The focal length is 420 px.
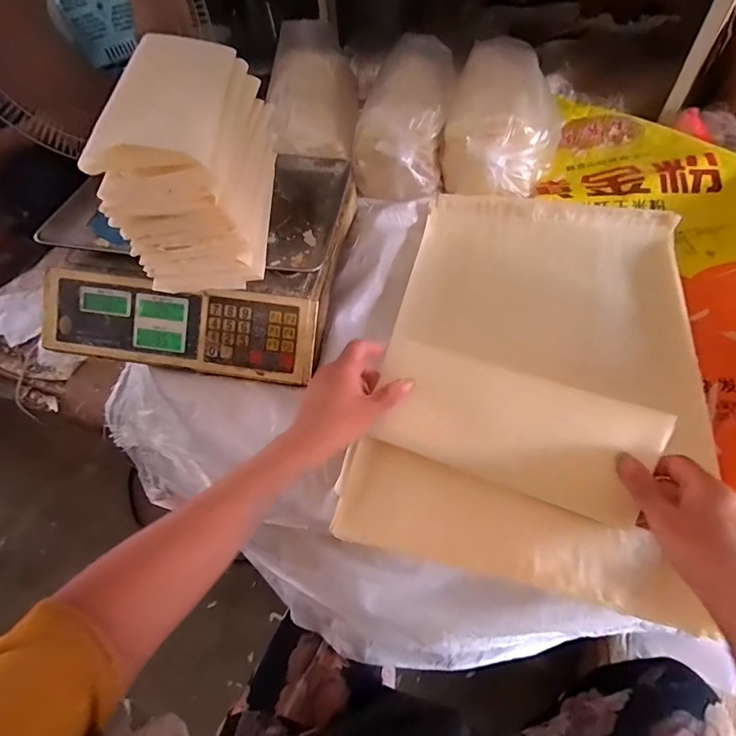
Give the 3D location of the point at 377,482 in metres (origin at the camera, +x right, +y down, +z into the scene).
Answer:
(0.009, 0.113, 0.409)

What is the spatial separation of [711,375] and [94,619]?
60.4 cm

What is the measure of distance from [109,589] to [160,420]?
31.1 centimetres

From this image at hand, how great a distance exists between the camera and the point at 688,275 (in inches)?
20.83

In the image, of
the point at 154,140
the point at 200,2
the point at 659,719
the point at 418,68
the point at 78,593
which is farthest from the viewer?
the point at 200,2

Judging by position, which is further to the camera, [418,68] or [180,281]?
[418,68]

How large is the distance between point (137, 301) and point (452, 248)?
0.421m

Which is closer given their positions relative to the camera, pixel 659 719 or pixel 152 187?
pixel 152 187

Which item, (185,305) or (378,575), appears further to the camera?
(185,305)

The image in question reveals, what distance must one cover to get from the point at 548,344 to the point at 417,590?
0.301m

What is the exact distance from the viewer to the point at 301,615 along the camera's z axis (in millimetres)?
464

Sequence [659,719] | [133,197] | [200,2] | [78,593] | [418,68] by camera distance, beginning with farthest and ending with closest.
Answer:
1. [200,2]
2. [418,68]
3. [659,719]
4. [133,197]
5. [78,593]

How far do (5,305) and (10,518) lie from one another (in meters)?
0.569

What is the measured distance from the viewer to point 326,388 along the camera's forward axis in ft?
1.188

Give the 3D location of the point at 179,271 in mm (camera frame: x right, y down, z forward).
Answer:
(-197, -100, 434)

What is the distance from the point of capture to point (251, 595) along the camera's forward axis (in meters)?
0.910

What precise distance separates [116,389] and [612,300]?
0.714 m

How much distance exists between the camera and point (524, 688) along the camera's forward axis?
76.1cm

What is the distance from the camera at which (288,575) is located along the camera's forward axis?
1.548ft

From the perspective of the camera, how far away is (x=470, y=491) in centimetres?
40.2

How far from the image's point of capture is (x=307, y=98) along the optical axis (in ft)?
2.060

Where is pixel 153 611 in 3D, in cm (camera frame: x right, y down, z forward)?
(-15.2, 17.3, 29.5)

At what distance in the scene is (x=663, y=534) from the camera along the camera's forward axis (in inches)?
12.29
